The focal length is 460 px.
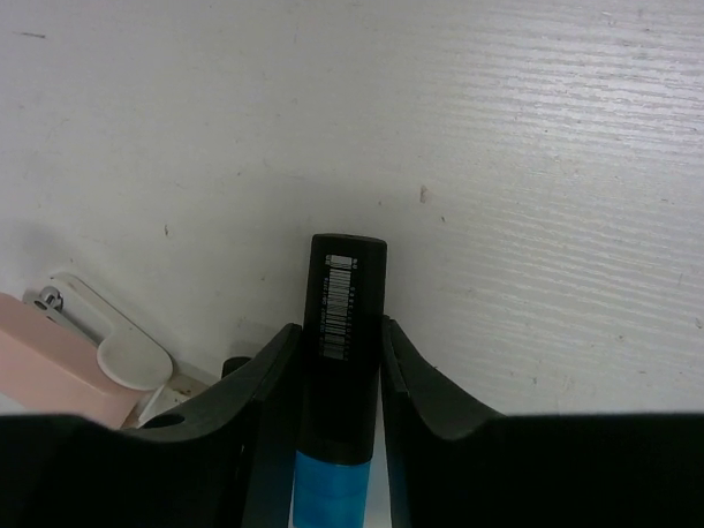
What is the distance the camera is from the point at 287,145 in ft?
0.483

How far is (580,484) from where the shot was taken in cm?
3.0

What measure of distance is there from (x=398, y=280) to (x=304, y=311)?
1.24 inches

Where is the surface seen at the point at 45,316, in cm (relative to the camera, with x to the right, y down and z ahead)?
(-10.4, 1.8, 15.4)

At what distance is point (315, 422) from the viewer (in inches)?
5.60

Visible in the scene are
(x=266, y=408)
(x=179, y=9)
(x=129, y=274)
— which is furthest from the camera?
(x=129, y=274)

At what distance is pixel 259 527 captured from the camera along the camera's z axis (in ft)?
0.256

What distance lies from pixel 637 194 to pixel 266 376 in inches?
4.48

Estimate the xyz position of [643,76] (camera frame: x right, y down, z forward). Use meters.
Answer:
(0.080, -0.051, 0.123)

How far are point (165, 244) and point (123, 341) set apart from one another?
0.037m

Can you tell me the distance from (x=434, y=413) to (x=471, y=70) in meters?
0.101

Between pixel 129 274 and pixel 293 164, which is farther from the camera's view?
pixel 129 274

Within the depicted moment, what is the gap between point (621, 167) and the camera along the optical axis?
128 mm

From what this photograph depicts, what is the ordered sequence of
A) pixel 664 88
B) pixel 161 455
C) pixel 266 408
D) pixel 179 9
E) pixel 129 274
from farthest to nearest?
pixel 129 274
pixel 179 9
pixel 664 88
pixel 266 408
pixel 161 455

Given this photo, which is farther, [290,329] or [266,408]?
[290,329]

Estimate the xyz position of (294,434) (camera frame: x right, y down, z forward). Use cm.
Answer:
(-1.5, 4.4, 11.6)

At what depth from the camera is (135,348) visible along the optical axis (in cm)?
16.2

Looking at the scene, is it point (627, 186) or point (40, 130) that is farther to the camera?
point (40, 130)

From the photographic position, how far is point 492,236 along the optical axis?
0.456ft

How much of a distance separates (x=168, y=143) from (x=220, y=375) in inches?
3.31

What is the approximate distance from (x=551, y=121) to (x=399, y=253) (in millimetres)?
59

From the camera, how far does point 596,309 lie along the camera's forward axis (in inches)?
5.37

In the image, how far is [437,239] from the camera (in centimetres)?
14.3
